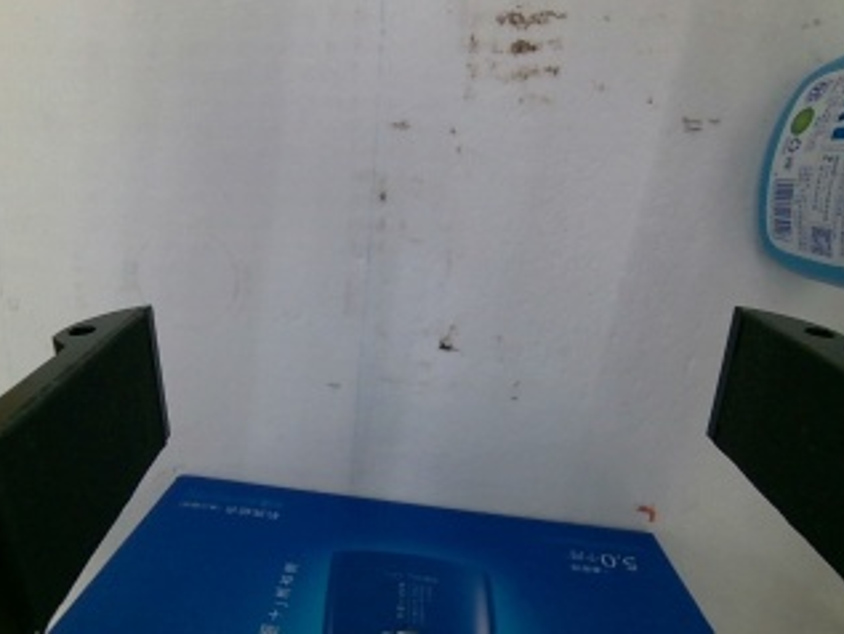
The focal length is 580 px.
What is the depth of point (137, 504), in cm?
30.4
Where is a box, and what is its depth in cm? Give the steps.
Location: (251, 560)
Edges: (115, 555), (664, 555)
Apparent size = 664 − 115 = 549 px
True size ≈ 24.6 cm
Depth = focal length × true size / apparent size = 580 × 24.6 / 549 = 26.0 cm
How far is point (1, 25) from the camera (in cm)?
25.2
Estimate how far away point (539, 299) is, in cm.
26.9
